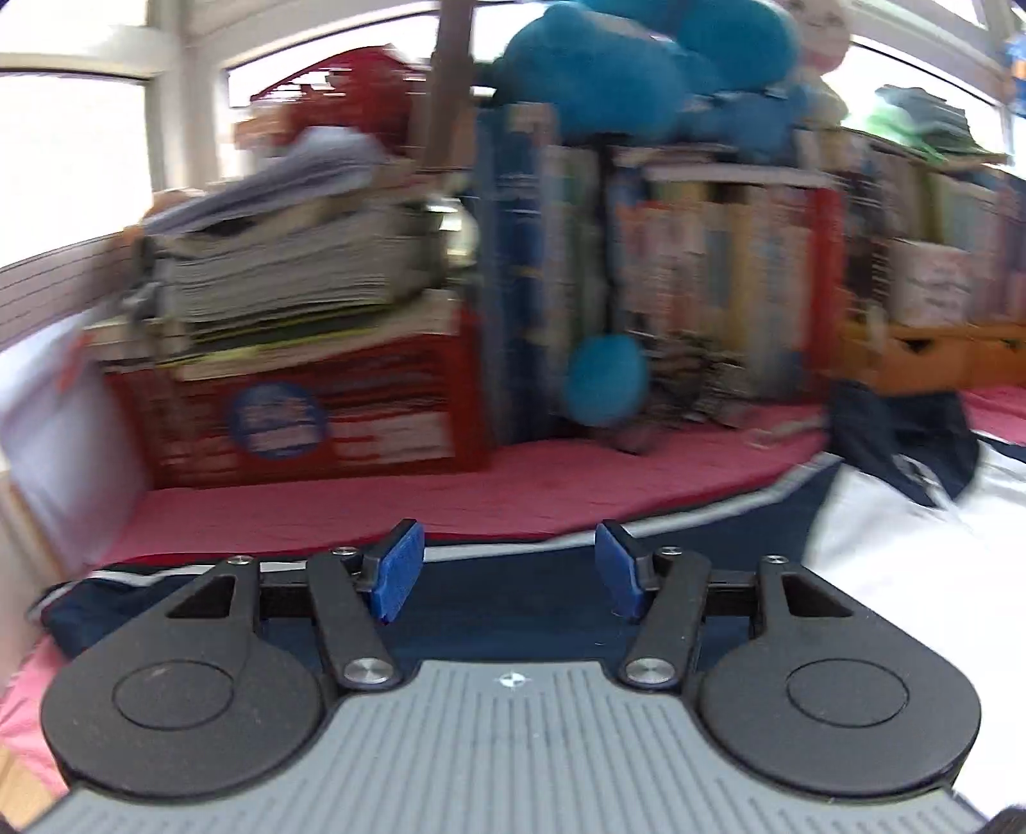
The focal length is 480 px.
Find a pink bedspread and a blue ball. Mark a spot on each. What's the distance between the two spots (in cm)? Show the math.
Pink bedspread: pixel (539, 491), depth ≈ 36.2 cm
Blue ball: pixel (607, 378), depth ≈ 37.2 cm
Offset across the image ≈ 10.2 cm
Depth offset = 37.2 - 36.2 = 1.0 cm
Straight-line distance = √(offset across the image² + depth offset²) = √(10.2² + 1.0²) = 10.2 cm
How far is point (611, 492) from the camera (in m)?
0.350
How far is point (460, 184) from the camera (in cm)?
33.3
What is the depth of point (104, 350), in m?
0.324
